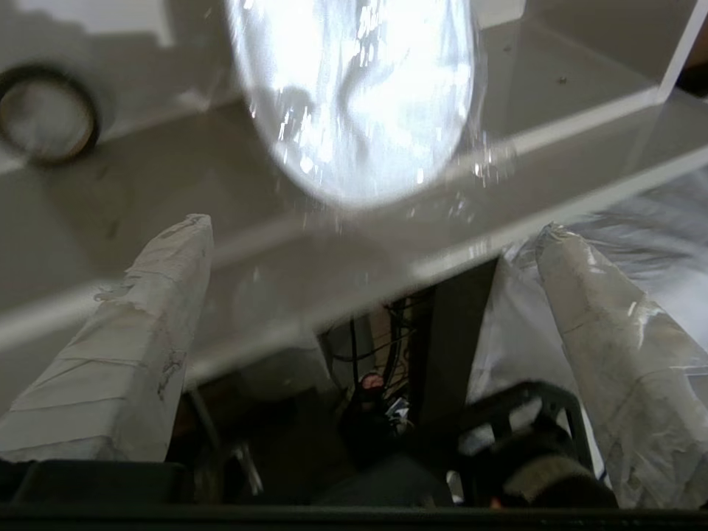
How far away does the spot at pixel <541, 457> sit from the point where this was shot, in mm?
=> about 400 mm
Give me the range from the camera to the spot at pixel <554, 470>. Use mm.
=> about 386 mm
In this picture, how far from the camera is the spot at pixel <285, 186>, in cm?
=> about 29.5 cm
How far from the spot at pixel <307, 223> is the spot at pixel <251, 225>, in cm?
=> about 3.2 cm
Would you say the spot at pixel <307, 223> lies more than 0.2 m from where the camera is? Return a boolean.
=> true
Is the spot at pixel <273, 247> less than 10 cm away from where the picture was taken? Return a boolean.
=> false
